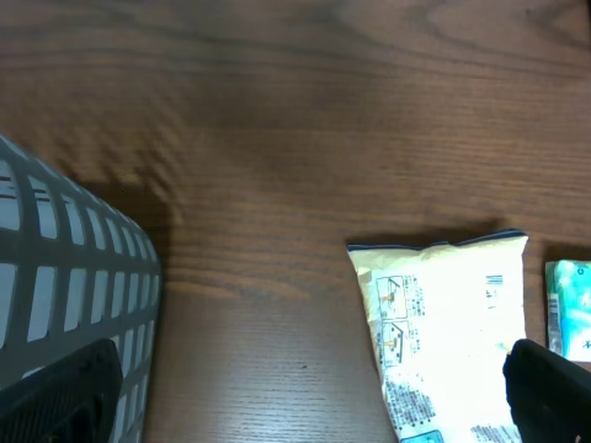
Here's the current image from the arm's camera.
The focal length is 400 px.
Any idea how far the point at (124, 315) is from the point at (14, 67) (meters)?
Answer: 0.273
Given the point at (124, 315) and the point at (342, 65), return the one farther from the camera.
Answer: point at (342, 65)
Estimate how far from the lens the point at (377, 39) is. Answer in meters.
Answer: 0.353
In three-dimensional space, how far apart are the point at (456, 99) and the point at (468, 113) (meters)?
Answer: 0.017
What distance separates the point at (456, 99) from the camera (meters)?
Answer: 0.343
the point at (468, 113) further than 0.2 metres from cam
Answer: Yes
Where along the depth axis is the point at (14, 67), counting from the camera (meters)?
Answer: 0.359
